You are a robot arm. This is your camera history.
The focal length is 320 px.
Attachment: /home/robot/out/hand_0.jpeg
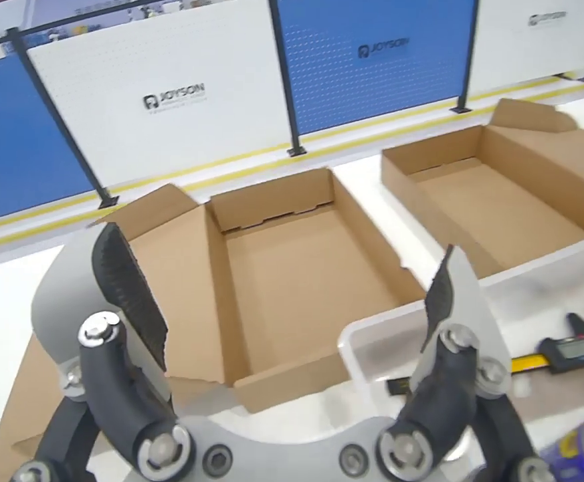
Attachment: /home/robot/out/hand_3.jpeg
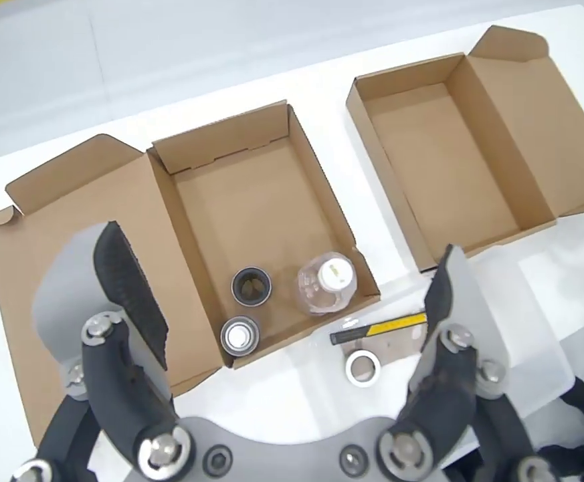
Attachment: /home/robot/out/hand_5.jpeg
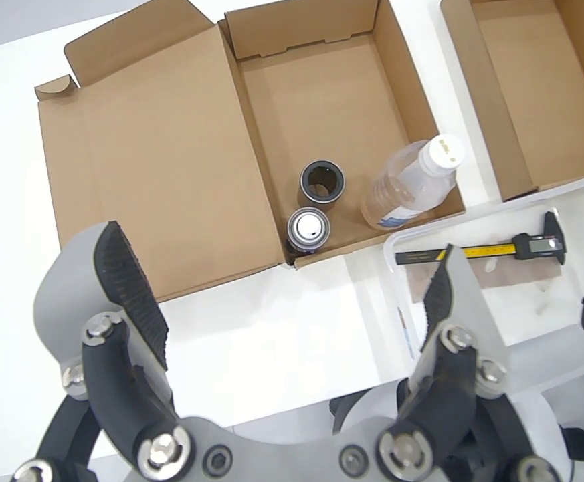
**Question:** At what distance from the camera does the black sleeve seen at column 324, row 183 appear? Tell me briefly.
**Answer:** Approximately 0.39 m.

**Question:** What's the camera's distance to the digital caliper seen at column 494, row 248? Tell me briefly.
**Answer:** I'd estimate 0.41 m.

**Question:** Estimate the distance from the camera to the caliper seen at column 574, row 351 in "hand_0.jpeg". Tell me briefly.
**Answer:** It's about 0.30 m away.

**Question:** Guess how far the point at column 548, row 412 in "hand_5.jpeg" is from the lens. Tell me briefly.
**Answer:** 0.78 m from the camera.

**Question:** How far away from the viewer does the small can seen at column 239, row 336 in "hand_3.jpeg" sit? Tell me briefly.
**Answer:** 0.36 m.

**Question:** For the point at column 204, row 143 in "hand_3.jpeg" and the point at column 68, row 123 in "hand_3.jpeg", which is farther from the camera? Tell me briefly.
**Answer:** The point at column 68, row 123 in "hand_3.jpeg", by depth.

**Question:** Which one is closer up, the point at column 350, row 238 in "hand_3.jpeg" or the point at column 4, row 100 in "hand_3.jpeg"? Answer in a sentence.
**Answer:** The nearer one is the point at column 350, row 238 in "hand_3.jpeg".

